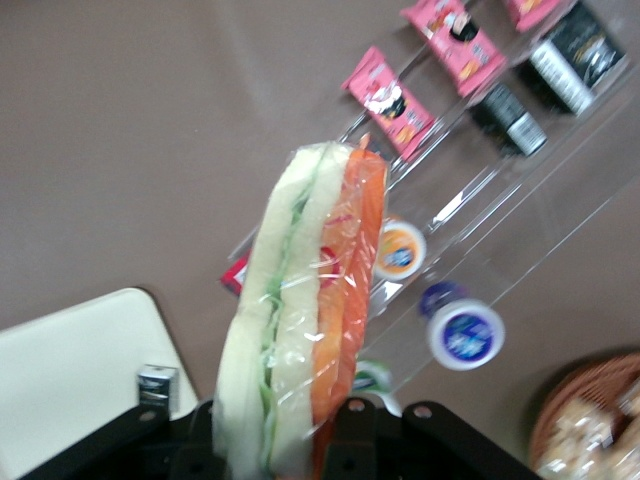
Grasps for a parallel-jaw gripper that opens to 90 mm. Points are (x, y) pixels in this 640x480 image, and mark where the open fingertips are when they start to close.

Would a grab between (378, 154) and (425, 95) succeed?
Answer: Yes

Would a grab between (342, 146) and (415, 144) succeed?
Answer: No

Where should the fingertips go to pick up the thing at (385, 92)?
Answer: [[365, 126], [409, 87]]

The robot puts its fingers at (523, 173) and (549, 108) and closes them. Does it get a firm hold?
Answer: No

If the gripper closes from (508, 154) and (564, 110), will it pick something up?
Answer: No

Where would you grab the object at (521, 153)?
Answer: [[476, 148], [529, 100]]

